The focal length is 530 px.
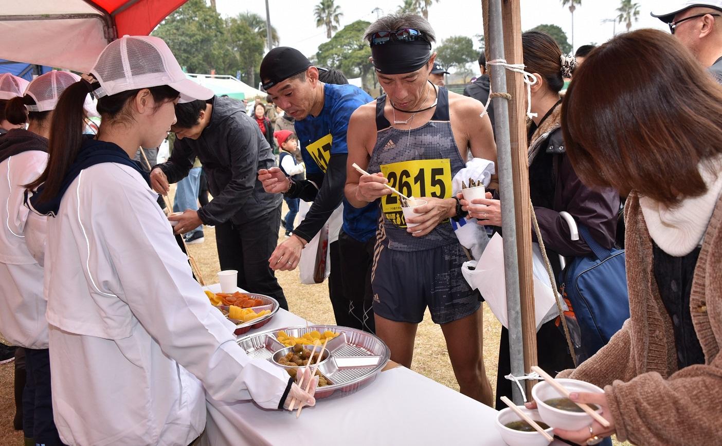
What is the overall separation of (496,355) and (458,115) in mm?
2209

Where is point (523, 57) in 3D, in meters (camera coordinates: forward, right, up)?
(2.01, 0.62, 0.63)

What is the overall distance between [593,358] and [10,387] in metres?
3.83

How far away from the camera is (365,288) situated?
2666 millimetres

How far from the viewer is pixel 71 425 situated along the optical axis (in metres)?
1.41

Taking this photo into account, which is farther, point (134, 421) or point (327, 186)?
point (327, 186)

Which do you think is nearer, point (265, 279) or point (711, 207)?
point (711, 207)

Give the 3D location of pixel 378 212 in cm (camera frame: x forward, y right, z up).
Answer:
(255, 8, 5)

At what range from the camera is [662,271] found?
3.68 feet

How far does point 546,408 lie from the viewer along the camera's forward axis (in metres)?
1.01

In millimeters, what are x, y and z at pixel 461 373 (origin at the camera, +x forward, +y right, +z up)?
(2199, 416, -622)

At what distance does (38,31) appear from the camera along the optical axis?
358 cm

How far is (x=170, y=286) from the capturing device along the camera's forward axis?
1.33 m

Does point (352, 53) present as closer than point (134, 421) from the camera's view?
No

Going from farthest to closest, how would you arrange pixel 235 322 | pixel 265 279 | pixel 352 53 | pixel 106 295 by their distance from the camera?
1. pixel 352 53
2. pixel 265 279
3. pixel 235 322
4. pixel 106 295

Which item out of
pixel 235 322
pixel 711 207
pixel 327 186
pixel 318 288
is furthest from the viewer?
pixel 318 288

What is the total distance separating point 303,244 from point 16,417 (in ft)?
6.86

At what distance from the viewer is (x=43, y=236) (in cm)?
217

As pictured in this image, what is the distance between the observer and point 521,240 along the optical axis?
1.59 meters

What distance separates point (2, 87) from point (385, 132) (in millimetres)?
2679

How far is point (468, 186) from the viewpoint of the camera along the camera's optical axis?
6.18 feet

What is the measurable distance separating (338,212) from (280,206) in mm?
838

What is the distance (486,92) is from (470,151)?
2.18 metres
